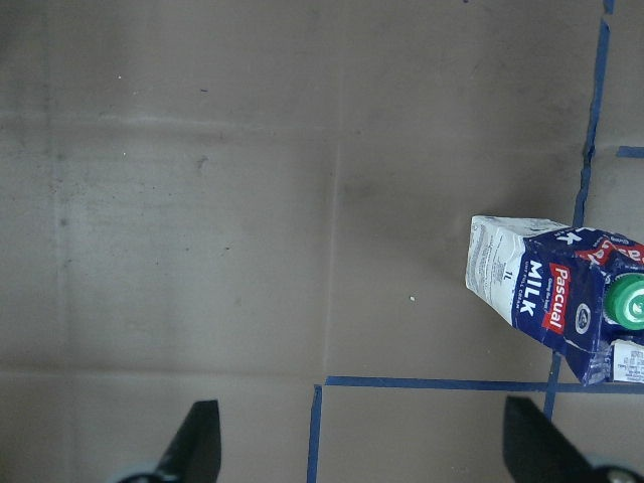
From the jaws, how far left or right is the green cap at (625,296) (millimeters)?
right: 154
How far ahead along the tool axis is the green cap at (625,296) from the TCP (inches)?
4.0
